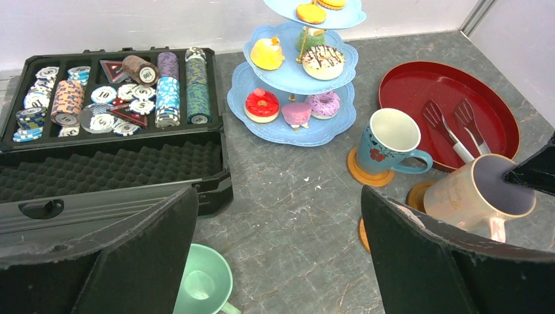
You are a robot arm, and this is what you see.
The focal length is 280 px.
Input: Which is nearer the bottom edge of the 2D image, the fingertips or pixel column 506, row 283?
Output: Pixel column 506, row 283.
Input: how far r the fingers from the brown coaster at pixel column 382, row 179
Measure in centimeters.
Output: Approximately 40.4 centimeters.
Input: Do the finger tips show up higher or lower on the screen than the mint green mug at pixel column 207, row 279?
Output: Higher.
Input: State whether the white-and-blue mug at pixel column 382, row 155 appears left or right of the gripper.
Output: Right.
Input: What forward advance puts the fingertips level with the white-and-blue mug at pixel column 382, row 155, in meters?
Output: Approximately 0.198 meters.
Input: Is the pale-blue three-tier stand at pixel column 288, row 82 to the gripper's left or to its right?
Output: Right.
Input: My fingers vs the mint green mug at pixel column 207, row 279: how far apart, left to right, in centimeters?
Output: 10.1 centimeters to the left.
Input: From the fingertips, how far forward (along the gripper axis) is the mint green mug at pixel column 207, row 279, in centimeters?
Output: Approximately 3.7 centimeters.
